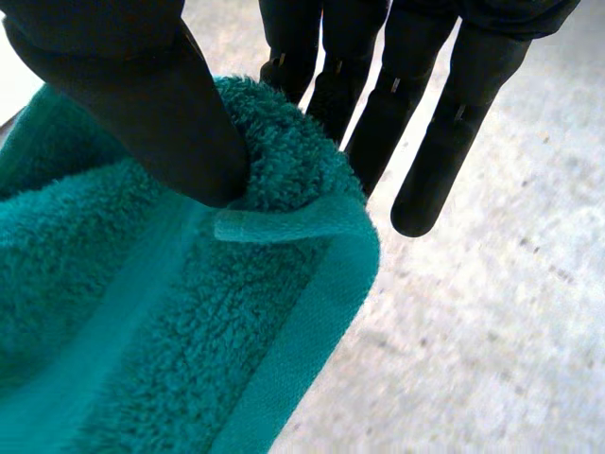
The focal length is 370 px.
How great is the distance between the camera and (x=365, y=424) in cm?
50.1

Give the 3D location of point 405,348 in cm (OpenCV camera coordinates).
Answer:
(15.6, 18.3, 54.7)

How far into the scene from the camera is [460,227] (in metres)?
0.643

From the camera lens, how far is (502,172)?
0.694 metres

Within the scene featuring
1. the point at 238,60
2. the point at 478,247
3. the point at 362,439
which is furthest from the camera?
the point at 238,60

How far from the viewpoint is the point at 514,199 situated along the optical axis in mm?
671

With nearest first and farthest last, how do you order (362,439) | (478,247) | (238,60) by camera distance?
(362,439)
(478,247)
(238,60)

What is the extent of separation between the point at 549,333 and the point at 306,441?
39.9cm

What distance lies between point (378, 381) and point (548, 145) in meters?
0.569

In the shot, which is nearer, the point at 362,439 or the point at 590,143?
the point at 362,439

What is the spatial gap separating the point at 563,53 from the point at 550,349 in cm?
67.1

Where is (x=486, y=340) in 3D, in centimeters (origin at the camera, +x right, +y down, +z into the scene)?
(28.2, 17.7, 55.8)

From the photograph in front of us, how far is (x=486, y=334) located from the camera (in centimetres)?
56.2

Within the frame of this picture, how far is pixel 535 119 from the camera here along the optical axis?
75.0cm

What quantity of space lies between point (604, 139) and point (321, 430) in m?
0.762

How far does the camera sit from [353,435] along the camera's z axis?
0.494 metres

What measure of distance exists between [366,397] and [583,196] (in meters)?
0.542

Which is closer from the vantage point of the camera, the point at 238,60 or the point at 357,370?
the point at 357,370

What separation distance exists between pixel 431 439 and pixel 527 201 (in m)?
0.440

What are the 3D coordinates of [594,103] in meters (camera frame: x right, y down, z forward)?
(0.613, -0.250, 0.766)

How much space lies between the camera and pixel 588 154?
0.715 m

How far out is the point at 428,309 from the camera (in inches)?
22.71
